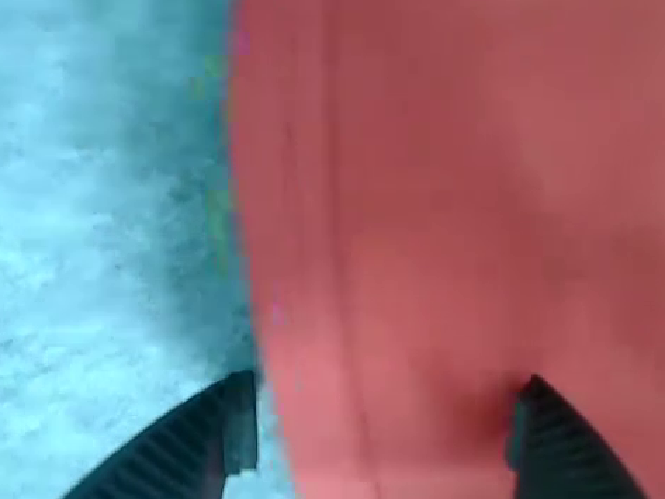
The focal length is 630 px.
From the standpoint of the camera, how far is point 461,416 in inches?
4.92

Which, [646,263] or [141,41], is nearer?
[141,41]

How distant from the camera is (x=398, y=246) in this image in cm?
11.2

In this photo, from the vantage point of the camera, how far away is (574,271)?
0.119 meters

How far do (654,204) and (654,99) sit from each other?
1.8 cm

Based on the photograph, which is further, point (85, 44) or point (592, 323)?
point (592, 323)

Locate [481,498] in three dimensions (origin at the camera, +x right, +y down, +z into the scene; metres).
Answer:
(0.031, 0.052, 0.132)

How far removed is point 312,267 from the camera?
0.366ft

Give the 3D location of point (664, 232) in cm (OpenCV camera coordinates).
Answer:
(5.9, -0.3, 11.8)

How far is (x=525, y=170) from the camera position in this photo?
0.364ft

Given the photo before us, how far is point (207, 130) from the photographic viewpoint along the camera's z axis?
0.346ft

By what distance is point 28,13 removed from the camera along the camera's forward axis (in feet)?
0.316

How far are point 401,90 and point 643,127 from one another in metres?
0.042

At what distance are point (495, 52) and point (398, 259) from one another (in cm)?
3.7

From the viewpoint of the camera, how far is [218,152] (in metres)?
0.107

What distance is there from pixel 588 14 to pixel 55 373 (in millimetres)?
112

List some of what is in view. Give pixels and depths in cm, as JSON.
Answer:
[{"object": "red shirt", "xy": [478, 197], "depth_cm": 11.1}]
